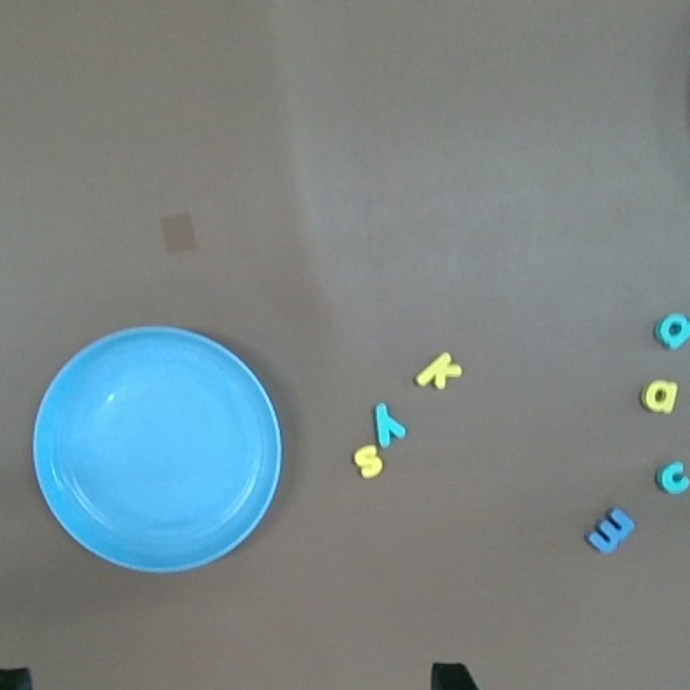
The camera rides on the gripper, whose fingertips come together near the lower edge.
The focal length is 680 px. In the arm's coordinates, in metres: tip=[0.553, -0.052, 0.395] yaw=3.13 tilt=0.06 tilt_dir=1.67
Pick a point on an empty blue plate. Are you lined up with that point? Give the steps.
Empty blue plate: pixel (157, 449)
Where the gripper would land: (263, 432)
Gap right in the picture ≈ -0.088 m
Gap up in the picture ≈ -0.014 m
Picture right, in the arm's axes = (cos(yaw), sin(yaw)) = (cos(3.13), sin(3.13)) = (-1.000, 0.012)
Picture up, in the arm's axes = (-sin(yaw), cos(yaw)) = (-0.012, -1.000)
Move = gap right × picture right + gap up × picture up = -0.088 × (-1.000, 0.012) + (-0.014) × (-0.012, -1.000) = (0.088, 0.013) m
Goal = tip + move = (0.553, -0.052) + (0.088, 0.013) = (0.641, -0.039) m
Length of the move = √(0.088² + 0.013²) = 0.089 m
Lined up (within 0.02 m)? 0.089 ≥ 0.02, so no
